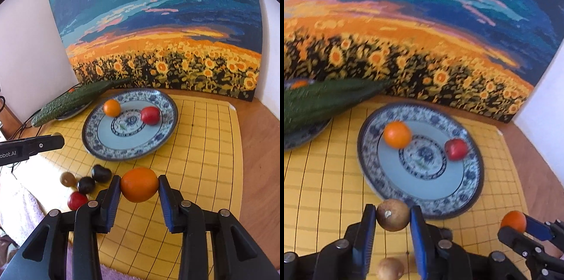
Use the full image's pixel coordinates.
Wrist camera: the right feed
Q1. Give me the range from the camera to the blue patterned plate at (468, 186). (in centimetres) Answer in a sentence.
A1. The z-distance from the camera to the blue patterned plate at (468, 186) is 22.8 cm.

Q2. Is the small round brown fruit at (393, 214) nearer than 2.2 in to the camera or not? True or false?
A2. False

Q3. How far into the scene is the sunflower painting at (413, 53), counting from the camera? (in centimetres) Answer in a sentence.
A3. The range from the camera to the sunflower painting at (413, 53) is 25.1 cm.

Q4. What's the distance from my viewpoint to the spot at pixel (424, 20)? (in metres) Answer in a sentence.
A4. The distance between the lens and the spot at pixel (424, 20) is 0.215 m.

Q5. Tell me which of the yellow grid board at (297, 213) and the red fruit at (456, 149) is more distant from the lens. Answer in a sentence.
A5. Checking the yellow grid board at (297, 213) against the red fruit at (456, 149), the farther from the camera turns out to be the red fruit.

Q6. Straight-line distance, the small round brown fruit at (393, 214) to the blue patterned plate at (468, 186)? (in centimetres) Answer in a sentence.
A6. The vector from the small round brown fruit at (393, 214) to the blue patterned plate at (468, 186) has a length of 14.7 cm.

